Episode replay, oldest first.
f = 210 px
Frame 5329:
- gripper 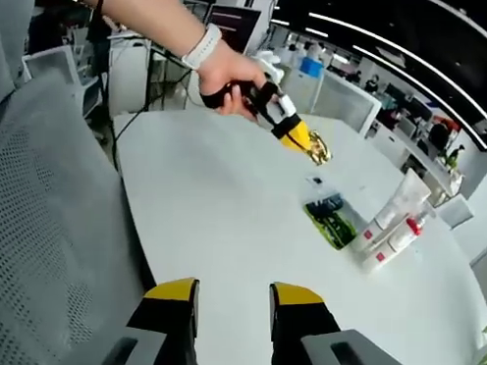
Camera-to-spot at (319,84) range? 116.8 centimeters.
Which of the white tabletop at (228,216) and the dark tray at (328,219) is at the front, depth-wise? The white tabletop.
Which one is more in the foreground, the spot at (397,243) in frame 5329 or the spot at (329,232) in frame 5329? The spot at (397,243) in frame 5329.
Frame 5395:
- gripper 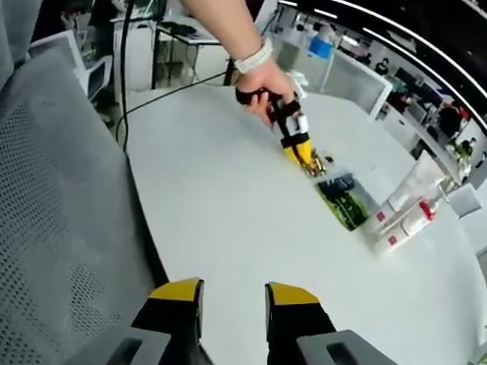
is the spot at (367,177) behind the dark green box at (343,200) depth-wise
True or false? True.
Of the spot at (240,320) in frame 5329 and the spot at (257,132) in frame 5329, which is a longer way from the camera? The spot at (257,132) in frame 5329.
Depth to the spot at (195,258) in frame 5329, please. 25.4 centimeters.
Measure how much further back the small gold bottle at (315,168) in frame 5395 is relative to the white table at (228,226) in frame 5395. 12.9 centimeters.
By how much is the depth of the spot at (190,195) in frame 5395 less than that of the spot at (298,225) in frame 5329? 6.8 centimeters.
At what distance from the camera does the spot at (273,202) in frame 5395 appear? 32.4 centimeters.
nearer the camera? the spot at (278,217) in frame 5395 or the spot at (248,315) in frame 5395 The spot at (248,315) in frame 5395.
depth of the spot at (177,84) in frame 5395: 191.9 centimeters.
